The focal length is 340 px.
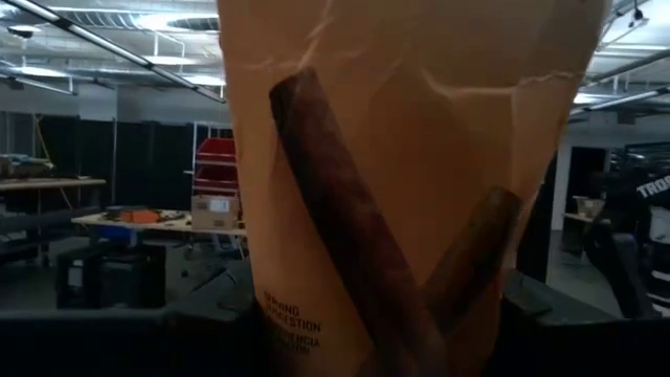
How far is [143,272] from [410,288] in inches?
125.66

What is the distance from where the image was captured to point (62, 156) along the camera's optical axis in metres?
4.101

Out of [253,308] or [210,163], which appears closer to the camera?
[253,308]

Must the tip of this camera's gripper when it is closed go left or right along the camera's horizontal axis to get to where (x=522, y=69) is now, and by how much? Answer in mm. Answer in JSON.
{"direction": "right", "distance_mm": 21}

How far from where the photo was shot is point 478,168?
57 mm

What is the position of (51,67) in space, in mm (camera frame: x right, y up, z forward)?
(-3649, 1588, 4284)

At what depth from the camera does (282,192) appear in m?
0.061

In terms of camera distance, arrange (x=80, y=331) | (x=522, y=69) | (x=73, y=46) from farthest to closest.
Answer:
(x=73, y=46) > (x=522, y=69) > (x=80, y=331)

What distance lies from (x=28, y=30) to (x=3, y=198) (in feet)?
7.802

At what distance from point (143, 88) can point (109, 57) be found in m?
0.552

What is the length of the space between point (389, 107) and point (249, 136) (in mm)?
26

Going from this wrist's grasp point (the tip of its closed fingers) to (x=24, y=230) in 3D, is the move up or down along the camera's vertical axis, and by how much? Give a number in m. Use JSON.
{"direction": "down", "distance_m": 0.361}

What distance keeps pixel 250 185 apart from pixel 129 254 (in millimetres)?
3271

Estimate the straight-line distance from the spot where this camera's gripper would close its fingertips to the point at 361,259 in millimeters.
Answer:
51

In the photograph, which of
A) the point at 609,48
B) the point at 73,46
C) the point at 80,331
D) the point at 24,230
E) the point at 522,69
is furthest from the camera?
the point at 73,46

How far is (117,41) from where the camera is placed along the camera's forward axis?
4166 mm

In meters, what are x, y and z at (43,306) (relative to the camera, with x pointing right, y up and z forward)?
(-2.435, -0.949, 2.778)

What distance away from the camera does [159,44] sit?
4.365 meters

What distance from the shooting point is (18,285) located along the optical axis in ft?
10.250

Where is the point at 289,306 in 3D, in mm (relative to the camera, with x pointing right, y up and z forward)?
(-9, -22, 64)

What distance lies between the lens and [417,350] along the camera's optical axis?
0.205ft

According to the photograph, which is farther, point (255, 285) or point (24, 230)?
point (24, 230)

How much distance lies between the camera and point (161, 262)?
9.887 ft

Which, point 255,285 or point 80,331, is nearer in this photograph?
point 80,331

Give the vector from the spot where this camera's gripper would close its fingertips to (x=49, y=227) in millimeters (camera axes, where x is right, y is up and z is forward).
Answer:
(-2955, -350, 3322)

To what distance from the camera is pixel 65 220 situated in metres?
3.535

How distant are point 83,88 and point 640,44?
21.805 ft
